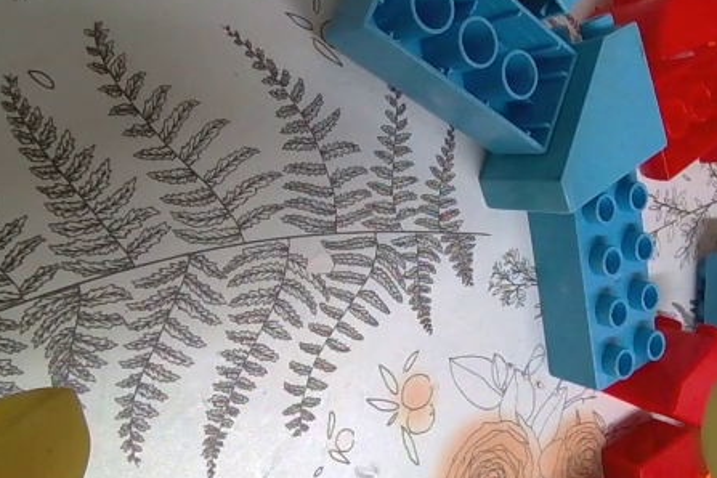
- Please say whether the long blue brick lies to the right of the robot's hand. True or false?
- True.
- Compute the distance along the gripper's forward axis from the finger tips to the long blue brick. (in centimetres)
- 8.8 cm.
